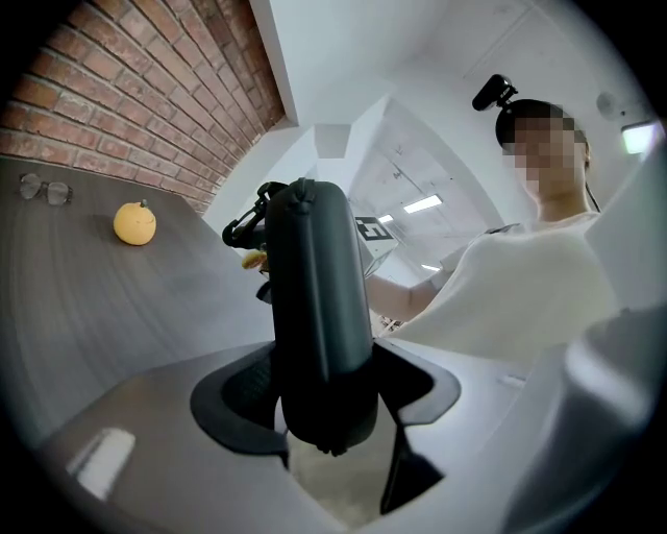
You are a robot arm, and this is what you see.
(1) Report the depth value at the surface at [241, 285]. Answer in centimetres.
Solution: 42.5 centimetres
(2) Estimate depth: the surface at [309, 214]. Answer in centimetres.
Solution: 8.8 centimetres
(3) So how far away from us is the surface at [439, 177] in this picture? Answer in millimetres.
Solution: 2159 millimetres
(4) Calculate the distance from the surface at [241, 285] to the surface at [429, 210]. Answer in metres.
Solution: 3.841 metres
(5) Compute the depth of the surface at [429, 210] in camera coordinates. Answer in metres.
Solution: 3.051 metres
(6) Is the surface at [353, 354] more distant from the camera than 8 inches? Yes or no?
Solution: no
